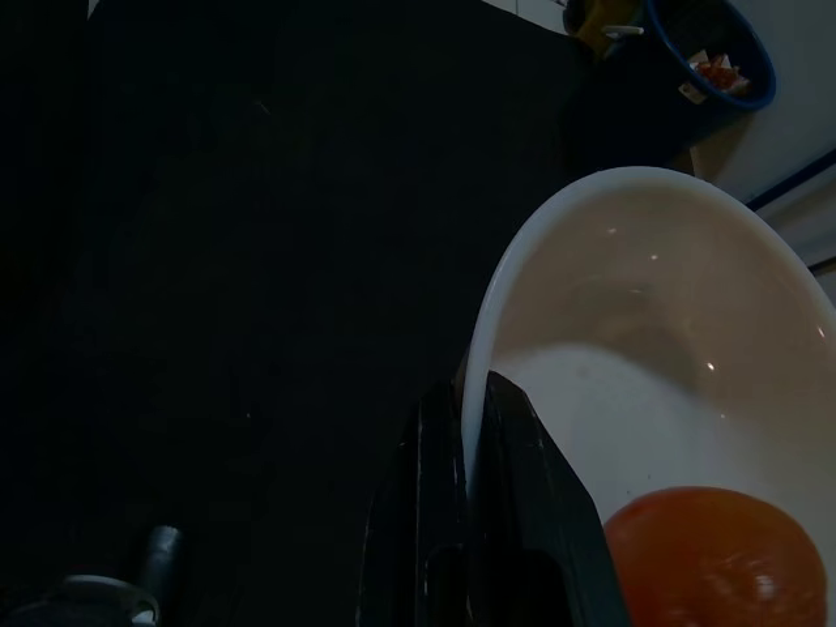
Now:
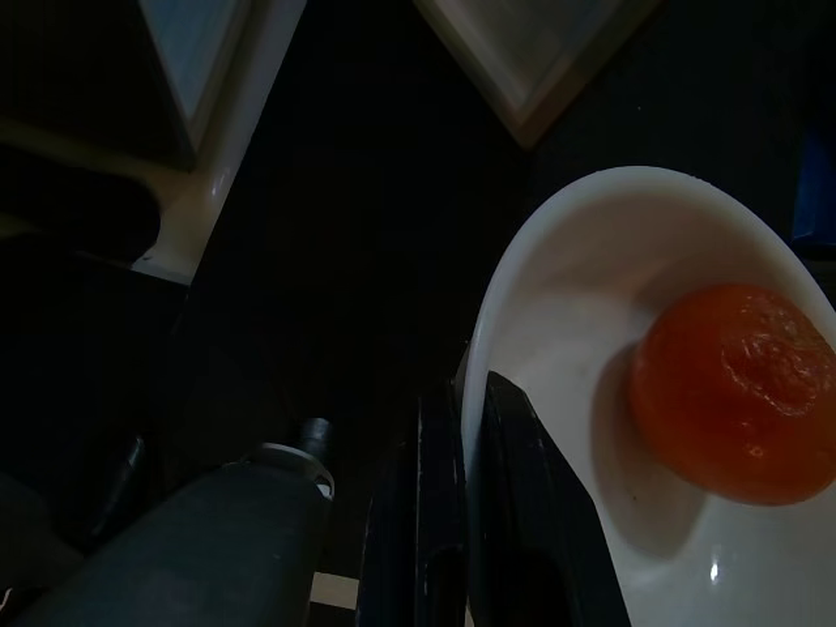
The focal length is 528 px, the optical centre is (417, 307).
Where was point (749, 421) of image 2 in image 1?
moved
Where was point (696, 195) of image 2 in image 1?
moved
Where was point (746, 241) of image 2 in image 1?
moved
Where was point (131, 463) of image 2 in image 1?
out of view
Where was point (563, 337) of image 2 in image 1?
moved
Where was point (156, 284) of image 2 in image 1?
out of view
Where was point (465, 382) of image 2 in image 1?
on the gripper
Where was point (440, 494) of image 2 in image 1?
on the gripper
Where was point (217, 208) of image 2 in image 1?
out of view
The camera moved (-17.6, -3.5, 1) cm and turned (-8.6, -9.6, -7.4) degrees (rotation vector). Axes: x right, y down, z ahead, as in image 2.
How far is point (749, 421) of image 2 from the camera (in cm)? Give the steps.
Same point in image 1: it moved, so can't triangulate
Depth ~ 11.7 cm
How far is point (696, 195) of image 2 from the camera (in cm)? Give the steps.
Same point in image 1: it moved, so can't triangulate
Depth ~ 12.9 cm
